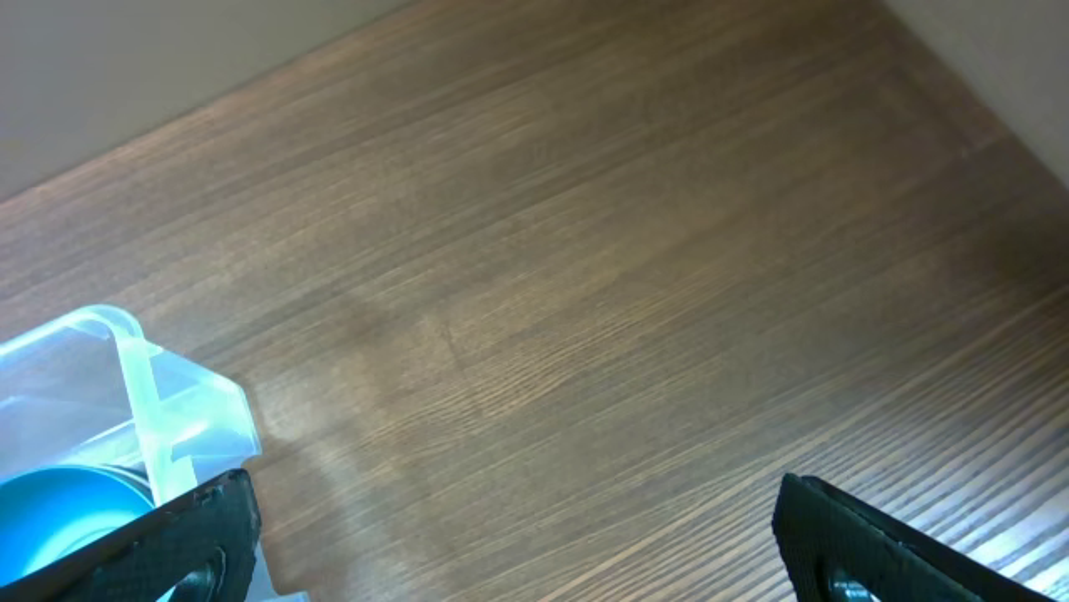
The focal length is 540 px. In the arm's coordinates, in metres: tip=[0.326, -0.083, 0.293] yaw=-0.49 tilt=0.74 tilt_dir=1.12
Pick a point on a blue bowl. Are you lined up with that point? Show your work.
Blue bowl: at (69, 504)
Going straight down, the gripper lands at: (545, 478)
Offset right in the image ~ -0.310 m
Offset up in the image ~ -0.018 m
Image right, in the arm's axes = (cos(yaw), sin(yaw)) = (cos(-0.49), sin(-0.49)) = (0.882, -0.471)
Image up, in the arm's axes = (-sin(yaw), cos(yaw)) = (0.471, 0.882)
Move = offset right * image right + offset up * image up = -0.310 * (0.882, -0.471) + (-0.018) * (0.471, 0.882) = (-0.282, 0.130) m
Target = tip + move = (0.326, -0.083) + (-0.282, 0.130) = (0.044, 0.047) m
Distance to move = sqrt((-0.282)**2 + 0.130**2) = 0.311 m
Lined up (within 0.02 m)? 0.311 >= 0.02, so no
